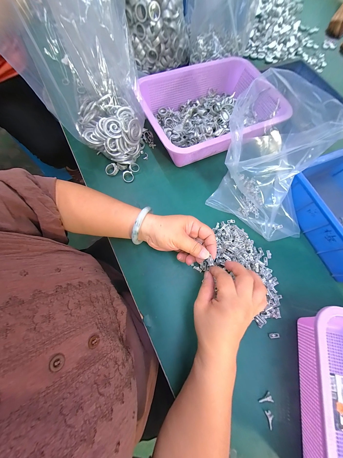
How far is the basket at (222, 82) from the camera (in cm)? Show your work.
Edges: (162, 144), (285, 98)
Actual size ≈ 31.2 cm
Apparent size = √((285 - 162)² + (144 - 98)²) = 131 px
Focal length ≈ 150 px
Distance from the camera = focal length · actual size / apparent size = 150 · 31.2 / 131 = 35.7 cm
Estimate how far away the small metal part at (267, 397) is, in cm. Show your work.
Edges: (258, 400), (273, 400)
Actual size ≈ 2.4 cm
Apparent size = 273 - 258 = 15 px
Distance from the camera = focal length · actual size / apparent size = 150 · 2.4 / 15 = 24.0 cm
